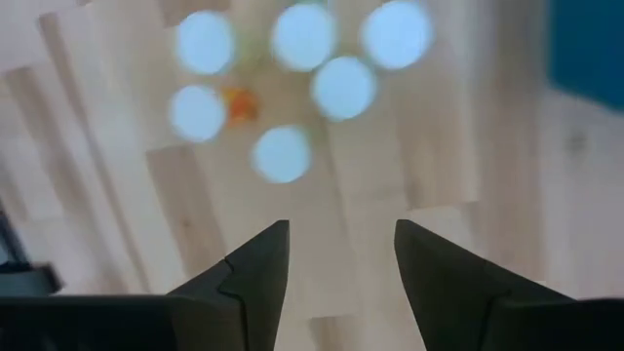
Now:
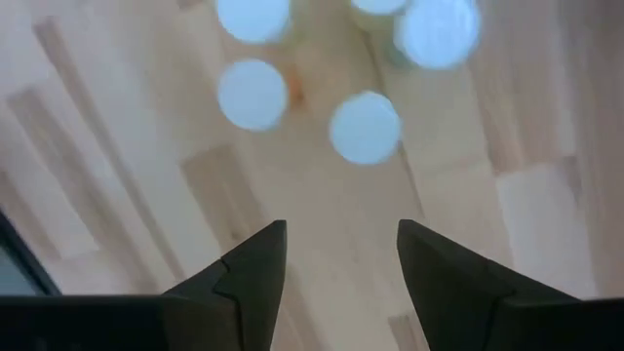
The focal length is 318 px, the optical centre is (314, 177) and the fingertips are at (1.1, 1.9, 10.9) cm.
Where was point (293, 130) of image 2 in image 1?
[238, 142]
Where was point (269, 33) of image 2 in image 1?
[217, 68]
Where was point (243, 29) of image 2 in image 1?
[199, 63]
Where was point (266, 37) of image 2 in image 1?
[214, 71]
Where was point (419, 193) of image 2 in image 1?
[346, 213]
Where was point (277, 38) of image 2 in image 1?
[222, 72]
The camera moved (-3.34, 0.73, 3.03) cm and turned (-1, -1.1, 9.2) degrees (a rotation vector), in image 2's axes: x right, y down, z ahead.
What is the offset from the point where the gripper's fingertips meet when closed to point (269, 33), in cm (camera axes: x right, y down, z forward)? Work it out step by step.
In image 1: (217, 68)
Lens distortion: small
Without the rotation = (217, 68) rotated by (1, 1.1, -9.2) degrees = (207, 79)
Disparity in x = 207 - 269 = -62 px
Pixels from centre = 207 - 314 = -107 px
Depth = (focal length * move right - pixels from centre * move ahead) / disparity = (318 * (-3.34) - (-107) * 3.03) / (-62) = (-1062.12 - (-324.21)) / (-62) = -737.91 / (-62) = 11.9 cm
Right of the camera = (x - centre x) * depth / focal length = (269 - 314) * 11.9 / 318 = -1.7 cm
Down from the camera = (y - centre y) * depth / focal length = (33 - 177) * 11.9 / 318 = -5.4 cm
Offset = (right, down, depth) - fingertips = (-1.7, -5.4, 11.9) - (1.1, 1.9, 10.9) = (-2.8, -7.3, 1.0) cm
Would closing now pinch that exact spot? no
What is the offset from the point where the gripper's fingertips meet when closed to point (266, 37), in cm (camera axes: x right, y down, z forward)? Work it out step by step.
In image 1: (214, 71)
Lens distortion: small
Without the rotation = (214, 71) rotated by (1, 1.1, -9.2) degrees = (204, 82)
Disparity in x = 204 - 266 = -62 px
Pixels from centre = 204 - 314 = -110 px
Depth = (focal length * move right - pixels from centre * move ahead) / disparity = (318 * (-3.34) - (-110) * 3.03) / (-62) = (-1062.12 - (-333.3)) / (-62) = -728.82 / (-62) = 11.8 cm
Right of the camera = (x - centre x) * depth / focal length = (266 - 314) * 11.8 / 318 = -1.8 cm
Down from the camera = (y - centre y) * depth / focal length = (37 - 177) * 11.8 / 318 = -5.2 cm
Offset = (right, down, depth) - fingertips = (-1.8, -5.2, 11.8) - (1.1, 1.9, 10.9) = (-2.9, -7.1, 0.9) cm
Would closing now pinch that exact spot? no
